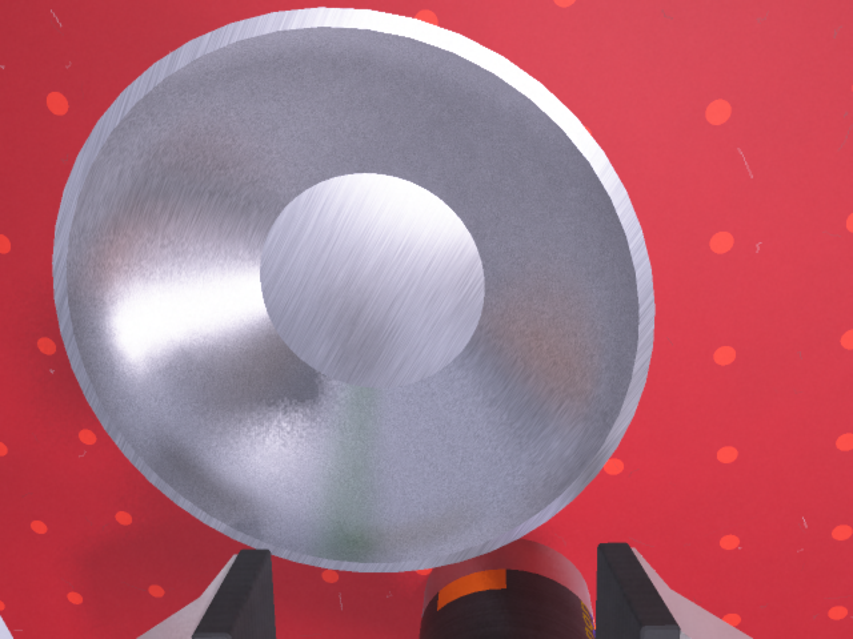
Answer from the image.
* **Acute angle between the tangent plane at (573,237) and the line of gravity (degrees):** 42
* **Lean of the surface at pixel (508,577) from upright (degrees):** 0
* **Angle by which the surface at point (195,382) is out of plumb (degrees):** 45
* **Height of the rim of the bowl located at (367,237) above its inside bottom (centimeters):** 3.6
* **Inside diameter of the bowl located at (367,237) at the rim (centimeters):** 13.4
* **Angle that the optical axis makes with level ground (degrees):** 67
